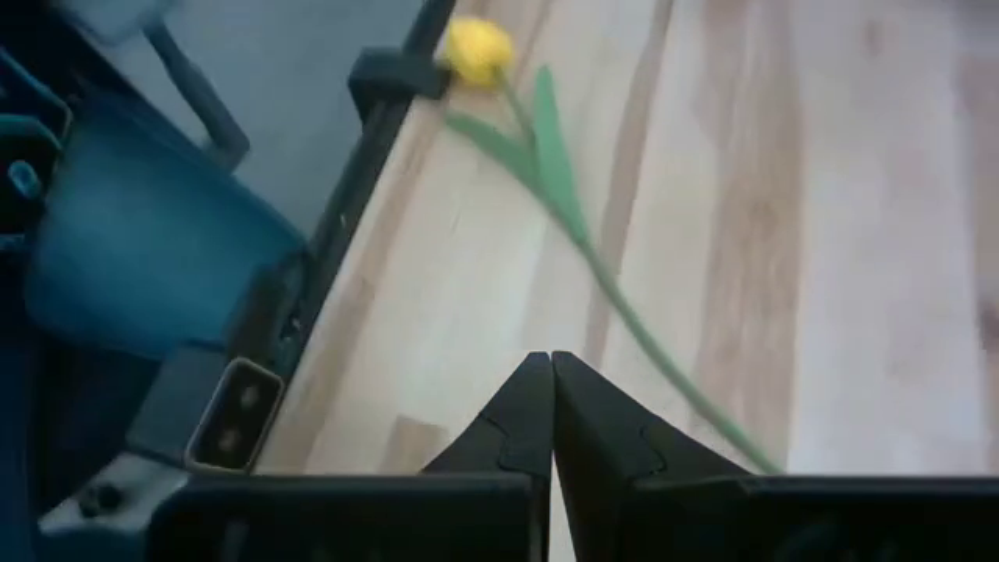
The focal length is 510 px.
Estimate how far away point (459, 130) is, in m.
0.30
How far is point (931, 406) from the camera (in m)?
0.23
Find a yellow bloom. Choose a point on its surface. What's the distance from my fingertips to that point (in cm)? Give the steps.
Where the fingertips would meet: at (550, 369), depth ≈ 10.9 cm
Yellow bloom: at (479, 46), depth ≈ 28.7 cm
Ahead = object depth − fingertip depth = 28.7 − 10.9 = 17.8 cm
Right of the fingertips ≈ -2.3 cm
Down from the fingertips ≈ -15.3 cm
Total distance = √(ahead² + right² + down²) = √(17.8² + (-2.3)² + (-15.3)²) = 23.6 cm
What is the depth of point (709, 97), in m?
0.31
